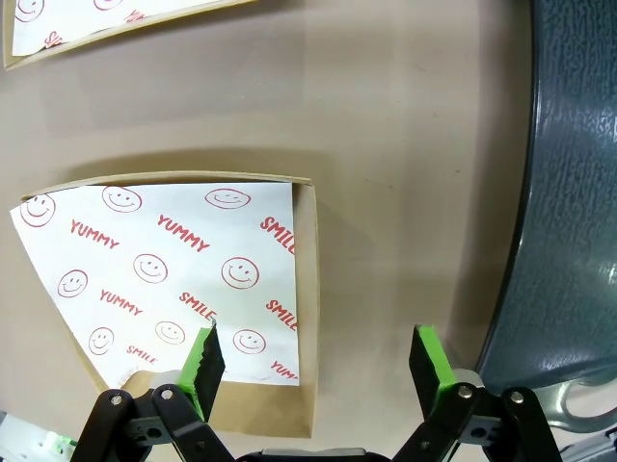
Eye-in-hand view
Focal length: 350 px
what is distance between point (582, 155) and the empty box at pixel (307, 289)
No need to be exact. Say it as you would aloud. Fourteen centimetres
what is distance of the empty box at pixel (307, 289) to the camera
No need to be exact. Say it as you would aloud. Sixteen centimetres
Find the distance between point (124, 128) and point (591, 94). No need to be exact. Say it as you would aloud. Twenty centimetres
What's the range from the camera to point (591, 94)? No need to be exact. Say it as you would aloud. Eleven centimetres
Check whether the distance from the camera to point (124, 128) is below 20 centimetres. Yes
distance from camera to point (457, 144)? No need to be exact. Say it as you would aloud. Thirteen centimetres
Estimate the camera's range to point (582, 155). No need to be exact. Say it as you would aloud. Twelve centimetres
